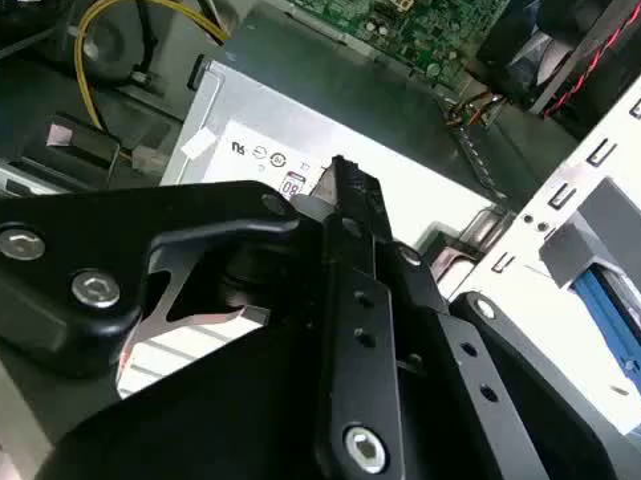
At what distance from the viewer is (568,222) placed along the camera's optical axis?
40.9 cm

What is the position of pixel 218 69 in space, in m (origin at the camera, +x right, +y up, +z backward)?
(-0.039, 0.065, -0.197)

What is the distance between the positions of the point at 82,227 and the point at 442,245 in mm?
175

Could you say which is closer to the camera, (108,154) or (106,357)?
(106,357)

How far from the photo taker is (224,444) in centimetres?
6.5

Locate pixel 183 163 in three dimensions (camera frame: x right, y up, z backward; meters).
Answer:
(-0.058, 0.032, -0.220)

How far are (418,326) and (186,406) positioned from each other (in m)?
0.05

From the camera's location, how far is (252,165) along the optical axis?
0.22 m

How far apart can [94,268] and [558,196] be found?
7.32 inches

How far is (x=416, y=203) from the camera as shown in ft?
0.75

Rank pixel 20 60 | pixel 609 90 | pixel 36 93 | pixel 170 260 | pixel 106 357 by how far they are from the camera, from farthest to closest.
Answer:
1. pixel 20 60
2. pixel 36 93
3. pixel 609 90
4. pixel 170 260
5. pixel 106 357

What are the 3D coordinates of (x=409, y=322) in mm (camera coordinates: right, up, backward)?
(17, -16, -102)

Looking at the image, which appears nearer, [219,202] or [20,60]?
[219,202]

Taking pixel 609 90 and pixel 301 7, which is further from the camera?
pixel 301 7

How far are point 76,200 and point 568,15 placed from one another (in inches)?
8.27

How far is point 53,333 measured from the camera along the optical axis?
0.07 metres

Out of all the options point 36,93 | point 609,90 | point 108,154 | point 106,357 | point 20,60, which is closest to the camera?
point 106,357

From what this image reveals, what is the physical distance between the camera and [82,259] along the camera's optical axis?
7.6 centimetres

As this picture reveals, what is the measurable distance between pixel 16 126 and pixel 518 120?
25.8 cm

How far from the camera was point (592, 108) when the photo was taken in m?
0.20

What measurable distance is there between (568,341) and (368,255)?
1.445ft

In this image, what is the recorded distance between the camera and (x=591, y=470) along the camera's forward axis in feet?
0.28

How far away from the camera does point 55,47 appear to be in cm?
32.8
